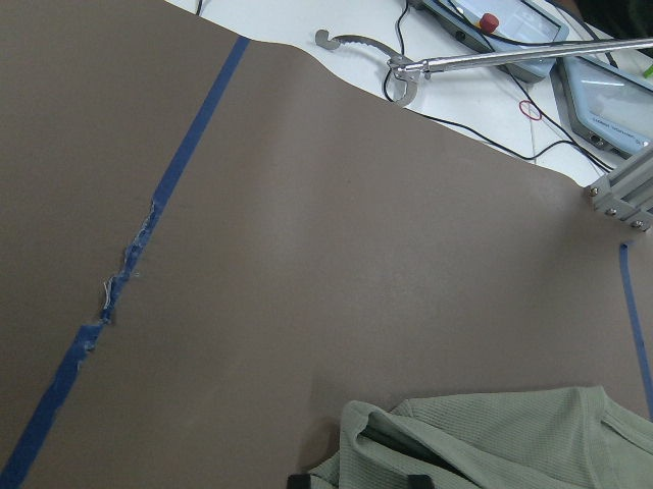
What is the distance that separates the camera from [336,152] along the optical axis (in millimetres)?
385

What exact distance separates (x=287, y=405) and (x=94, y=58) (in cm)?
28.3

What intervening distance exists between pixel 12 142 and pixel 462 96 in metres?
0.581

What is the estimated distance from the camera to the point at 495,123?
0.684 metres

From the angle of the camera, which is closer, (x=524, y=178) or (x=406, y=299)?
(x=406, y=299)

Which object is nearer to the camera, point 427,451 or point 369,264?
point 427,451

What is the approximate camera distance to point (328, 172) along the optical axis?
1.213 ft

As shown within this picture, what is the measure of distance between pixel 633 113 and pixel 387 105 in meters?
0.610

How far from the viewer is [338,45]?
639mm

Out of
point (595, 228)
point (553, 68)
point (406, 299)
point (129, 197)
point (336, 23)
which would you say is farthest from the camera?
point (553, 68)

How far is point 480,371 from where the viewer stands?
1.069 ft

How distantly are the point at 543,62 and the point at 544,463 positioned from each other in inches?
26.78

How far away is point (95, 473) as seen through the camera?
0.219 metres

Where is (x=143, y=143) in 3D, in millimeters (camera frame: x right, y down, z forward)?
(-125, -71, 324)

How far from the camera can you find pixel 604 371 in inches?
14.43

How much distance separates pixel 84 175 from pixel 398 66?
0.465 metres

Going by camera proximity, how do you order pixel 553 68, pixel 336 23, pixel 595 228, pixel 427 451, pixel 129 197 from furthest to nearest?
pixel 553 68
pixel 336 23
pixel 595 228
pixel 129 197
pixel 427 451

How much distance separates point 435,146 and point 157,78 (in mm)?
242

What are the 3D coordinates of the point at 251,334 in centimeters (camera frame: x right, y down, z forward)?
(-4.5, 5.2, 28.1)

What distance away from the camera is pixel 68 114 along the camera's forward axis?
1.028 ft

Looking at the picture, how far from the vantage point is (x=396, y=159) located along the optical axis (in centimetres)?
40.7

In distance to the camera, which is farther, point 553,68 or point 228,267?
point 553,68

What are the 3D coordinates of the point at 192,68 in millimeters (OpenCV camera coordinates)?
(-106, -141, 375)
